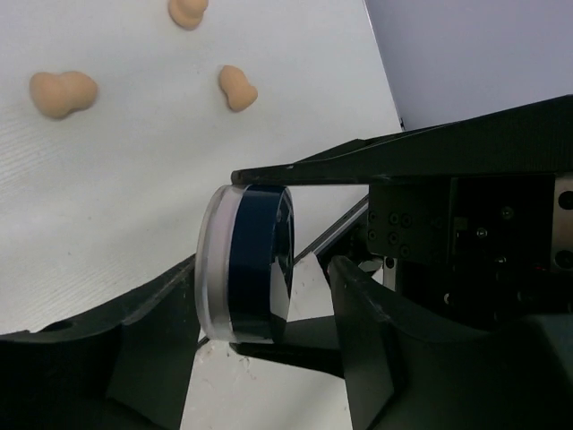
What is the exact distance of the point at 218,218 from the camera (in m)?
0.120

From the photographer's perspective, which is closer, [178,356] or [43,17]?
[178,356]

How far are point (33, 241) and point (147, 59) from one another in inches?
8.82

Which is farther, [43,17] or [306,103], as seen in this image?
[306,103]

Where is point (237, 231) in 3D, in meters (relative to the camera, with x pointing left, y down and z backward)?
(0.015, 0.004, -0.117)

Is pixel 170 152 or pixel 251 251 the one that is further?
pixel 170 152

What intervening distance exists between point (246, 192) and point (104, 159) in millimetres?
292

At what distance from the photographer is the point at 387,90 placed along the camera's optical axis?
2.220 feet

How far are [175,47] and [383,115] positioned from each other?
1.356 ft

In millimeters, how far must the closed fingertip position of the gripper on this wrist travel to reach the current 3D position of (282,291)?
19

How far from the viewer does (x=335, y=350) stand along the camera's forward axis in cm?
13.8

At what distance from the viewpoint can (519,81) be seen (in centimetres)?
57.6

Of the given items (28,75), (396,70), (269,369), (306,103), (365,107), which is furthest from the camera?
(396,70)

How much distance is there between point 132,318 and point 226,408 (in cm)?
44.2

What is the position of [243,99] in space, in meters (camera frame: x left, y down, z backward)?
(0.050, -0.151, -0.437)

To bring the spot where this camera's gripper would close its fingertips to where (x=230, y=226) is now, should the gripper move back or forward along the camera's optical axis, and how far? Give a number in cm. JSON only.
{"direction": "back", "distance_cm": 3.1}

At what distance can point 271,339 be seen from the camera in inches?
4.91

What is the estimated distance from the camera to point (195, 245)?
42.7cm

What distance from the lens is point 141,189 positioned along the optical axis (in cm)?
38.5

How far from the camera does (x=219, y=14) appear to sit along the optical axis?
443mm

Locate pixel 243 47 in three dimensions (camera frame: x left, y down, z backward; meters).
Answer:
(0.053, -0.230, -0.466)

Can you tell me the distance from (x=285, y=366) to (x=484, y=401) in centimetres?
51.6

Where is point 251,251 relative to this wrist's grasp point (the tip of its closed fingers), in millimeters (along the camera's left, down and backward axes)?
(5, -7, 35)

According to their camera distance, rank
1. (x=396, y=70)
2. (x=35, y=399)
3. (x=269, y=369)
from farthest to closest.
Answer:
1. (x=396, y=70)
2. (x=269, y=369)
3. (x=35, y=399)

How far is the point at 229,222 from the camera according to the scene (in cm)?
11.9

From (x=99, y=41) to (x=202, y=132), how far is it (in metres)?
0.139

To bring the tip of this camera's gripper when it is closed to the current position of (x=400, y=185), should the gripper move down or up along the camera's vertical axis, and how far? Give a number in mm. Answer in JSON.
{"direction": "up", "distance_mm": 33}
